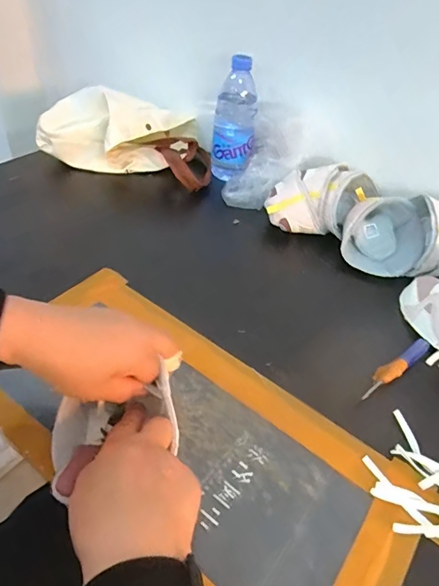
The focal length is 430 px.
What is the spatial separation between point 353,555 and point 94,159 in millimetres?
678

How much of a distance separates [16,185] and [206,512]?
600mm

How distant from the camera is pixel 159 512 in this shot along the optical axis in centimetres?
27.1

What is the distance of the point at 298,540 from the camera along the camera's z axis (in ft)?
1.117

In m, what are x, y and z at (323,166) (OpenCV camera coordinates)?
(0.163, -0.200, 0.681)

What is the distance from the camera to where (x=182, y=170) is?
73.2 centimetres

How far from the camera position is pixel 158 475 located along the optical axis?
0.297 meters

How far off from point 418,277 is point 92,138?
0.562 metres

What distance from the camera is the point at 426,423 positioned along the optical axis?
0.449m

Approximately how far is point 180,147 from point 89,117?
177 millimetres

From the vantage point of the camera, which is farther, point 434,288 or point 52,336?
point 434,288

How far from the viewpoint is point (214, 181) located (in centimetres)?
76.0

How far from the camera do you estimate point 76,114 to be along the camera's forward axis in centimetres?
71.7

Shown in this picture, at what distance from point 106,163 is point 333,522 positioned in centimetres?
64.4

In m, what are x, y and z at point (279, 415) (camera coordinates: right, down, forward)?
(0.060, 0.122, 0.431)

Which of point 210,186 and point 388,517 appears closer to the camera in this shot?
point 388,517

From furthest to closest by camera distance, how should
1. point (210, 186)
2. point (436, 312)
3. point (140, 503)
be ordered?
1. point (210, 186)
2. point (436, 312)
3. point (140, 503)

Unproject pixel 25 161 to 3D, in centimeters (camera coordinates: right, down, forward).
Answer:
(-33.9, -23.0, 75.6)

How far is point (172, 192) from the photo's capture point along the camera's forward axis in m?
0.742

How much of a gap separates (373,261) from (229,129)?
33.0cm

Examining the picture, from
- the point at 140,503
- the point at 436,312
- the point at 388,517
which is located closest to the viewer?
the point at 140,503

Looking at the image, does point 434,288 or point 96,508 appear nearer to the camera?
point 96,508

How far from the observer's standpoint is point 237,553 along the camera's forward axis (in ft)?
1.087
